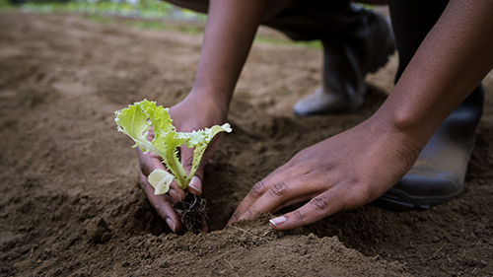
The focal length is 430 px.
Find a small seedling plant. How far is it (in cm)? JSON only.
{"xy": [169, 153], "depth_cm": 41.8}
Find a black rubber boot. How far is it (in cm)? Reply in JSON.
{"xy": [440, 162], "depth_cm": 53.4}
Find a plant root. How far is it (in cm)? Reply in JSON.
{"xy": [192, 213], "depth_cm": 44.7}
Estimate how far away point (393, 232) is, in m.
0.485
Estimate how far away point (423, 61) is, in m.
0.426
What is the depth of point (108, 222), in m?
0.499
